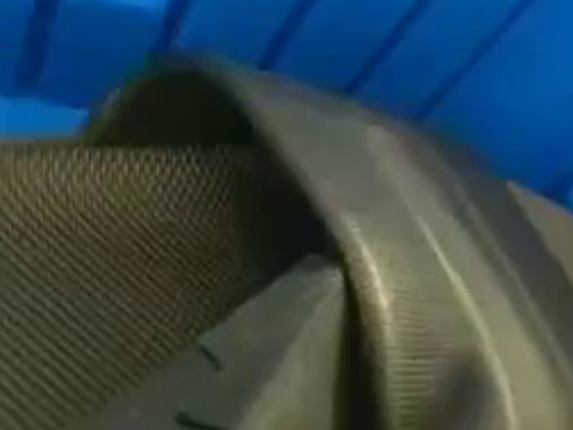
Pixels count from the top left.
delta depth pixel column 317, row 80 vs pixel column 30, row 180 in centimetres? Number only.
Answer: 12.4
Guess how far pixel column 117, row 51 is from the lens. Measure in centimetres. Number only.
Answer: 22.5
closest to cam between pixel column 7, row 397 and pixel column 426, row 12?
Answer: pixel column 7, row 397
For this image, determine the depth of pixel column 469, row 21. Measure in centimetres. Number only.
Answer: 21.8
